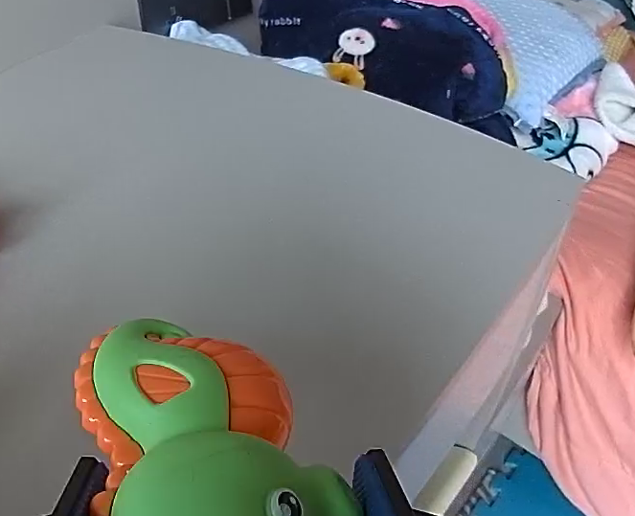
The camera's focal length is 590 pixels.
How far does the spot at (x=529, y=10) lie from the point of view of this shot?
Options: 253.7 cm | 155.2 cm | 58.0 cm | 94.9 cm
94.9 cm
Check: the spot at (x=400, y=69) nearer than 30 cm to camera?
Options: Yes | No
No
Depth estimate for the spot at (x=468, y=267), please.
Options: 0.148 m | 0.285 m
0.285 m
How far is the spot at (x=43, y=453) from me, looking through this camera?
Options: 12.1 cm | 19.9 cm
19.9 cm
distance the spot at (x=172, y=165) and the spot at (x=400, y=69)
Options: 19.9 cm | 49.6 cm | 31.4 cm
31.4 cm
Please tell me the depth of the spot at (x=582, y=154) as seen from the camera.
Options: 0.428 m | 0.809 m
0.809 m
